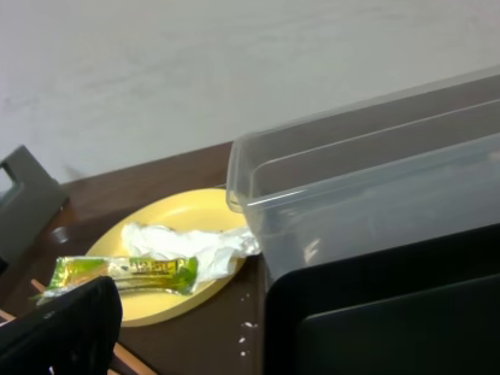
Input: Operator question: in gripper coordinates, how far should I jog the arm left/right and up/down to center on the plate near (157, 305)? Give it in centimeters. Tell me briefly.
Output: It's 13.4 centimeters to the left and 18.1 centimeters down.
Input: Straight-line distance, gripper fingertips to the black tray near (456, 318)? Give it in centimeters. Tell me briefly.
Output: Approximately 21.2 centimeters.
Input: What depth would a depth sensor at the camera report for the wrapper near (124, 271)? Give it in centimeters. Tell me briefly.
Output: 34.9 centimeters or so.
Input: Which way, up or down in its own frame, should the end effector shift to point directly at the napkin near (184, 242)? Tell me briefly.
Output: It's down.
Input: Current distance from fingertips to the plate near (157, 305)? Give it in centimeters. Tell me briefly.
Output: I estimate 29.6 centimeters.
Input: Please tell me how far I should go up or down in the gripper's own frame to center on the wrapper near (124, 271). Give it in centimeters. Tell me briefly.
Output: You'd move 15.7 centimeters down.
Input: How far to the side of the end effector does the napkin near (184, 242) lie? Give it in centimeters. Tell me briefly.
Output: Something like 12.3 centimeters to the left.
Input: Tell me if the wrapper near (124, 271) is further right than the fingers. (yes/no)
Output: No.
